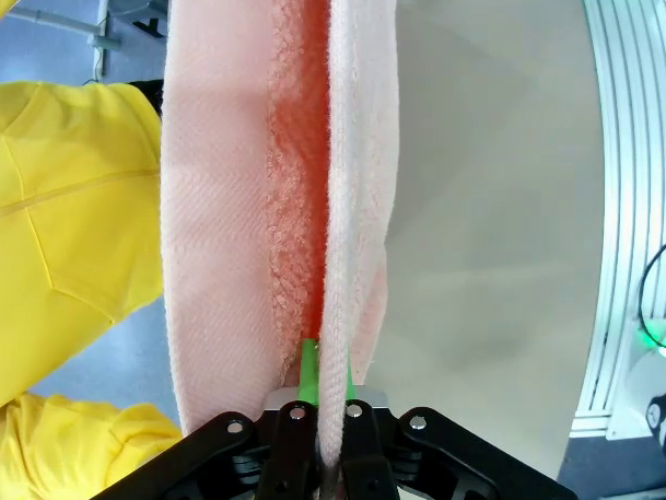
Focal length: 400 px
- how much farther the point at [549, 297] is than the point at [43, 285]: 7 cm.
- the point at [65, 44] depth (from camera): 168 cm.
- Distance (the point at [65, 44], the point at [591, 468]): 342 cm.
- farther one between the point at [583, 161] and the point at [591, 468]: The point at [591, 468].
